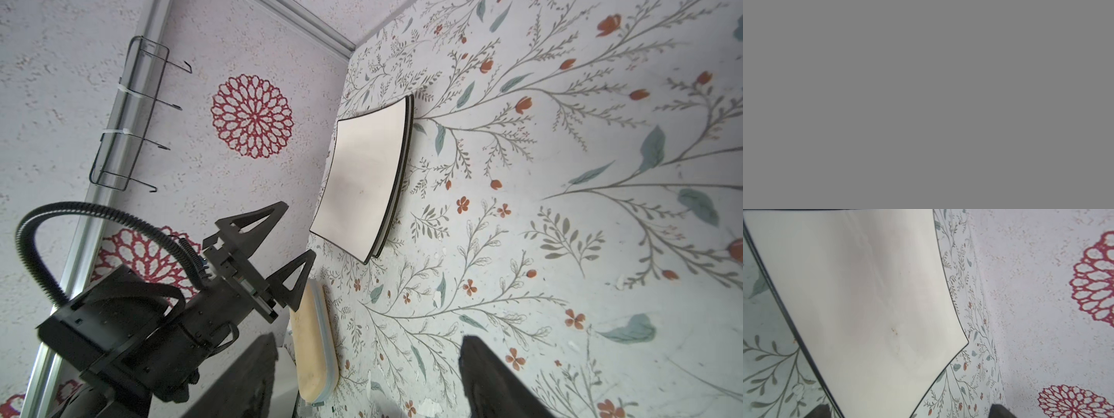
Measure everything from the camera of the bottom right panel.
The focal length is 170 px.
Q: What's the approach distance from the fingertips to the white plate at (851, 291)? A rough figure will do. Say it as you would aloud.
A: Nine centimetres
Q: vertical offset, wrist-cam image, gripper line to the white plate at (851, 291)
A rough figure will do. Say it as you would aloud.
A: Three centimetres up
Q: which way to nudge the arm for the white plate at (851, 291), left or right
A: Left
